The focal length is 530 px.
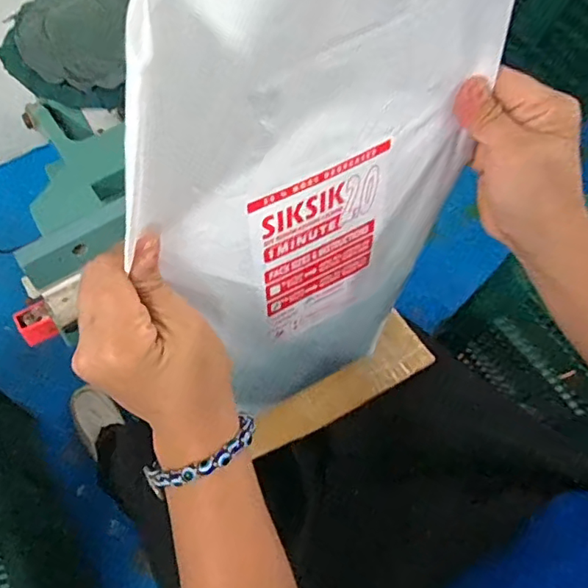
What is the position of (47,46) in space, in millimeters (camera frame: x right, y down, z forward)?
(-235, -237, 464)

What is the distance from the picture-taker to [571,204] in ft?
1.139

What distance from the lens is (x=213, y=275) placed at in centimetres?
29.4

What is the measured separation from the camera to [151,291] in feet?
0.816

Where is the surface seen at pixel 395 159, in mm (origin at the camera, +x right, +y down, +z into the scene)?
(55, -80, 331)

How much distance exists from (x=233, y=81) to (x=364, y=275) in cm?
20.1

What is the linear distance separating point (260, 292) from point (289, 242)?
0.036m

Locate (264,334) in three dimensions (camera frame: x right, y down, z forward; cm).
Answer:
(-2.2, 2.6, 35.8)

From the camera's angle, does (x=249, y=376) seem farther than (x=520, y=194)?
Yes

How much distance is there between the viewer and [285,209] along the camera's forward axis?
0.965 feet

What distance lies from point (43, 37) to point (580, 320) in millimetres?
497

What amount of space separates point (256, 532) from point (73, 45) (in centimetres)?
45.5

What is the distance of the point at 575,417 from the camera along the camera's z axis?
73.8cm

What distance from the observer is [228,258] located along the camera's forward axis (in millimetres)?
294

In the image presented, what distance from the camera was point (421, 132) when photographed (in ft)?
1.095

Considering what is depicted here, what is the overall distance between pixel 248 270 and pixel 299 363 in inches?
5.19

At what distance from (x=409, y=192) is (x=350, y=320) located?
0.106 metres

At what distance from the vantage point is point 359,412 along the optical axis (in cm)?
56.3

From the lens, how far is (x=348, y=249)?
0.352 metres
